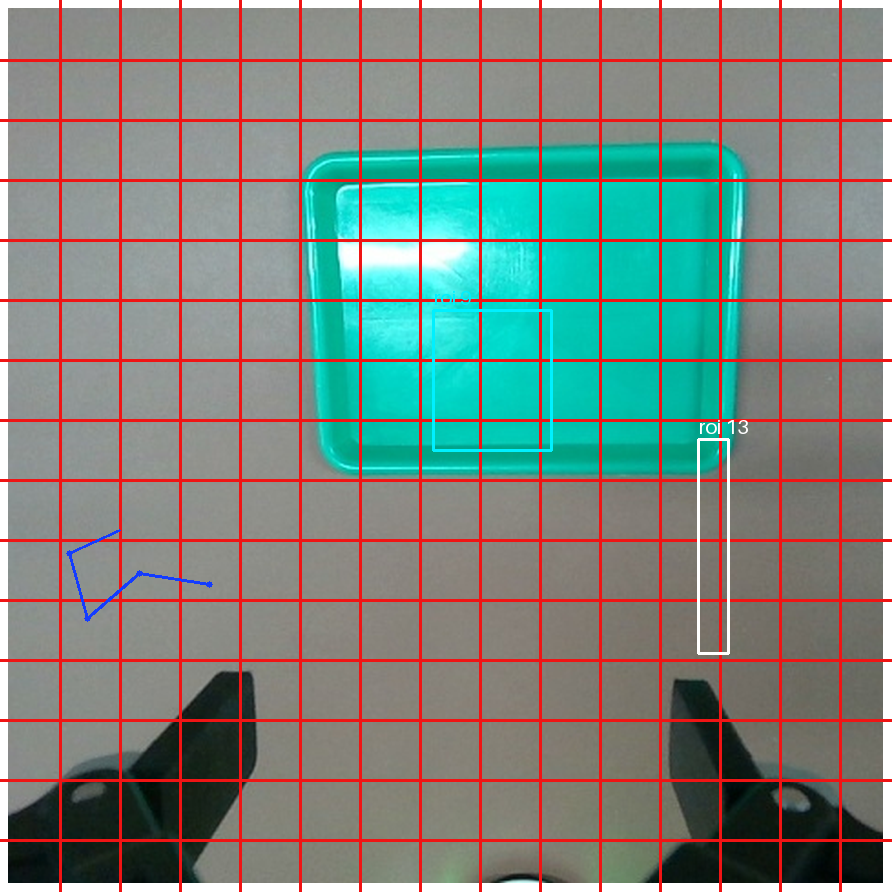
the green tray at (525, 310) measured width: 33.9 centimetres
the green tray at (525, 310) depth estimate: 57.6 centimetres
